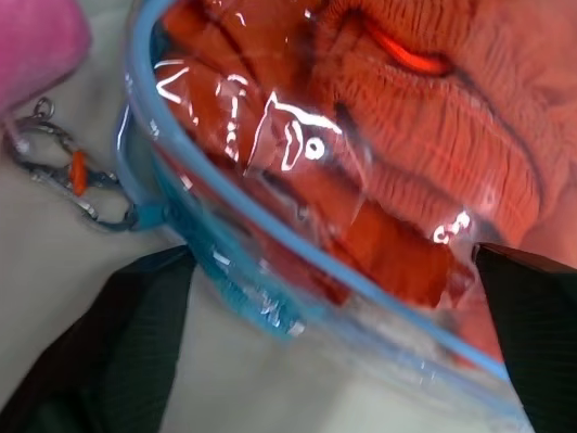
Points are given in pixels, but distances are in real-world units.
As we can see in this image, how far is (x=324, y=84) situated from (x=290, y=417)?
0.337ft

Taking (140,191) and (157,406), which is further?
(140,191)

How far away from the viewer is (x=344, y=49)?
104 millimetres

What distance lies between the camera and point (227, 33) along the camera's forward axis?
91 millimetres

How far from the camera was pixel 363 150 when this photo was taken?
0.338 ft

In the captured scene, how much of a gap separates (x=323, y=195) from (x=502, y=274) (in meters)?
0.04

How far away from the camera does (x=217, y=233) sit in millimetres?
99

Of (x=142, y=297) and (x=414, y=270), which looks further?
(x=414, y=270)

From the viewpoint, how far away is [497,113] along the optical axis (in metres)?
0.11

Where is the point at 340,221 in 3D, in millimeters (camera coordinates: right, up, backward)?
(13, -1, -104)

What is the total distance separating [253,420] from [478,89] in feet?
0.38

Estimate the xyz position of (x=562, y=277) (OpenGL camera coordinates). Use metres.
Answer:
(0.047, -0.010, -0.071)

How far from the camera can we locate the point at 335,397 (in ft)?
0.48

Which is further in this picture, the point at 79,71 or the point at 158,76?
the point at 79,71

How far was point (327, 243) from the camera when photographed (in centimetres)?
10.4

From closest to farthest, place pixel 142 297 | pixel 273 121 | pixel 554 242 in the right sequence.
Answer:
pixel 142 297 < pixel 273 121 < pixel 554 242

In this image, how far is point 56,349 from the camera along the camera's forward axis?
0.206 feet

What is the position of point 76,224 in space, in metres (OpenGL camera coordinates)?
(-0.059, -0.002, -0.120)

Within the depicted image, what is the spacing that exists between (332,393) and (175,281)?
0.09 m

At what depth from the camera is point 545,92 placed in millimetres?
117

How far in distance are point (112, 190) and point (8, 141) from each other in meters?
0.03

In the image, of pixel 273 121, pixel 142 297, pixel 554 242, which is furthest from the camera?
pixel 554 242

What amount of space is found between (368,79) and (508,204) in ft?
0.17
